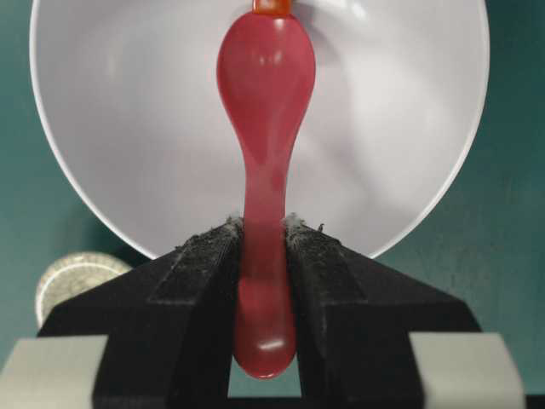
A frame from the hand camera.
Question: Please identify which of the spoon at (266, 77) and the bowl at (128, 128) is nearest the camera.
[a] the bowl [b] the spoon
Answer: b

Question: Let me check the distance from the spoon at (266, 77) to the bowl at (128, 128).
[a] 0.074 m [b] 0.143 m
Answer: a

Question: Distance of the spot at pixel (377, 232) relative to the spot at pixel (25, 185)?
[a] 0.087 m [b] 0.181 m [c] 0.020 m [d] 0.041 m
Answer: b

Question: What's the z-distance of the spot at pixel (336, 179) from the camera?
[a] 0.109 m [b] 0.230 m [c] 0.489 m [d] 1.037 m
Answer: b

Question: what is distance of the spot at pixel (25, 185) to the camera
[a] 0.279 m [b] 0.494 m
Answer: a

